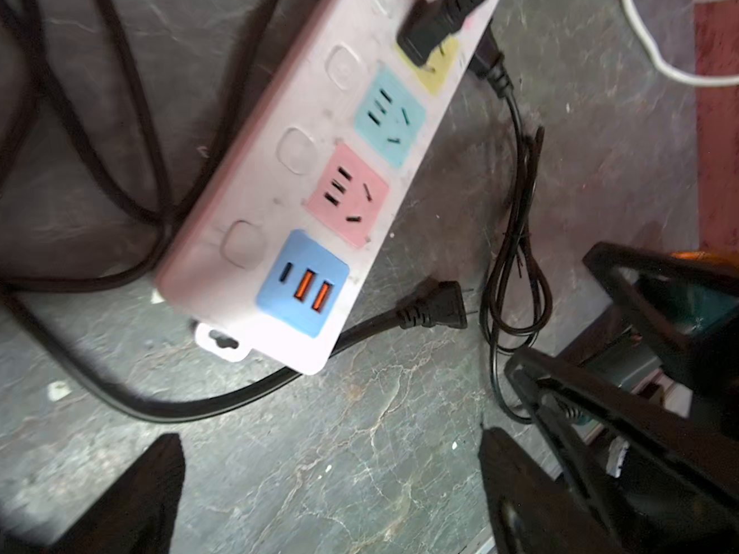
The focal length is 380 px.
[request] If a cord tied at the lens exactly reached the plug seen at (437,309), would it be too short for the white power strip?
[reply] no
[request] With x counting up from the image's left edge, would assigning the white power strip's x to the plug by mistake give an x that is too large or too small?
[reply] too small
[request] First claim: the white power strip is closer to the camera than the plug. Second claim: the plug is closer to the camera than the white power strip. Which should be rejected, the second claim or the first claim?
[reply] the second claim
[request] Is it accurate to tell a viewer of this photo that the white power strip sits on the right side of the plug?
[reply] no
